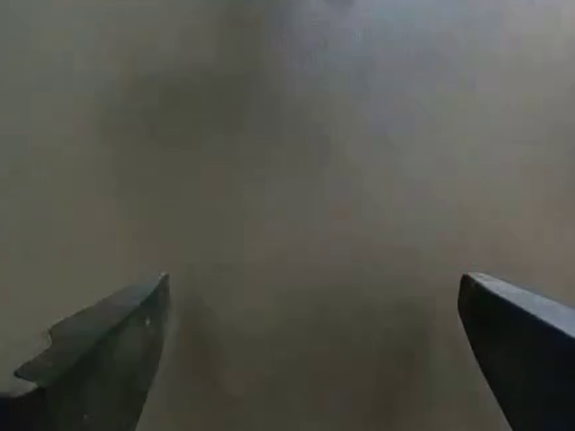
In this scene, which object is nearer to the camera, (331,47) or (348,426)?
(348,426)

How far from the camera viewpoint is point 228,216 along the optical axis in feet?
0.42

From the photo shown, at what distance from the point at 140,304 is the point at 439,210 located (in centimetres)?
8.5

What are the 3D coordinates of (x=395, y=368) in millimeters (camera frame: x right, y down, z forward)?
(29, 42, 116)

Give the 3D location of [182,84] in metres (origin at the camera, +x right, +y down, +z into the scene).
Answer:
(-0.034, -0.042, 0.142)

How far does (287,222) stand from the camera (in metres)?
0.13

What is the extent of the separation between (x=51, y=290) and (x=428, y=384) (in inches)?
4.36

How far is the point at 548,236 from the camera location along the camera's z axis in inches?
4.81

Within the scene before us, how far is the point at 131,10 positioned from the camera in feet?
0.49

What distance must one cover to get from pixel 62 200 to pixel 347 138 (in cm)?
9.0

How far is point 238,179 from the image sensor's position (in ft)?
0.43

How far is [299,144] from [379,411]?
0.08 meters

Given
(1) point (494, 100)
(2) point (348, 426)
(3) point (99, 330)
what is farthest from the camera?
(1) point (494, 100)

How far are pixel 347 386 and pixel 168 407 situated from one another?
0.05m

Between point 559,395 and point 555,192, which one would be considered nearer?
point 559,395

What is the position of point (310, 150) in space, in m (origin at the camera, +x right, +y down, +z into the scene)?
(0.007, -0.020, 0.133)

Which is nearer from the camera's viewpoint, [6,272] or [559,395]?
[559,395]

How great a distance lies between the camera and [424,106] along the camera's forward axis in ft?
0.44

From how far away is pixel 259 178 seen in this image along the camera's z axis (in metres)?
0.13

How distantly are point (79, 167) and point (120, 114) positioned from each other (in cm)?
2.2

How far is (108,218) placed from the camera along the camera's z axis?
0.13m

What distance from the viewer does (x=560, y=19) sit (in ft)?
0.46

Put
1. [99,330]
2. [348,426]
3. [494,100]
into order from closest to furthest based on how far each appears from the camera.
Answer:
[99,330] → [348,426] → [494,100]
